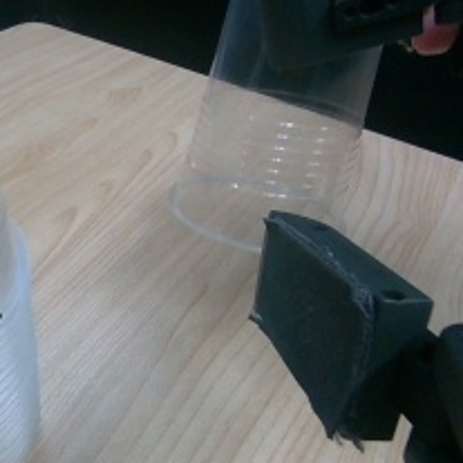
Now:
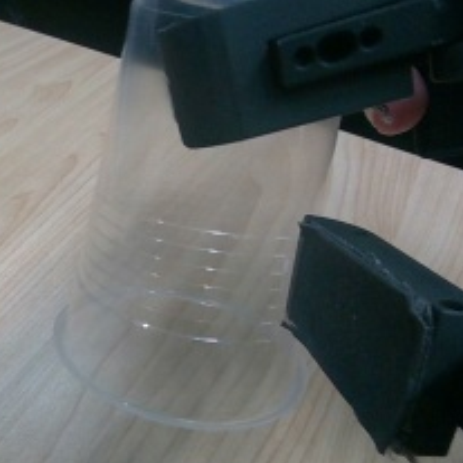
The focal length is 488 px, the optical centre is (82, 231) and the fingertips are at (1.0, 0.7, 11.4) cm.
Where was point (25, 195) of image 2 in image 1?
[110, 183]
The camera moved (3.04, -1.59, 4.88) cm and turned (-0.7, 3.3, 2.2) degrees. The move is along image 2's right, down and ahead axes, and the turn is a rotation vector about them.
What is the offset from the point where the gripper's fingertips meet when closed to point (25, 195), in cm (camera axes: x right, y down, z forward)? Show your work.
In image 1: (110, 183)
Lens distortion: small
Without the rotation = (110, 183) rotated by (0.7, -3.3, -2.2) degrees = (80, 177)
Shift in x = 80 - 25 = 55 px
Pixels from centre = 80 - 82 = -2 px
Depth = (focal length × move right - pixels from centre × move ahead) / shift = (488 × 3.04 - (-2) × 4.88) / 55 = (1483.52 - (-9.76)) / 55 = 1493.28 / 55 = 27.2 cm
Right of the camera = (x - centre x) × depth / focal length = (25 - 82) × 27.2 / 488 = -3.2 cm
Down from the camera = (y - centre y) × depth / focal length = (195 - 231) × 27.2 / 488 = -2.0 cm
Offset = (right, down, depth) - fingertips = (-3.2, -2.0, 27.2) - (1.0, 0.7, 11.4) = (-4.2, -2.7, 15.8) cm
Between the fingers? no
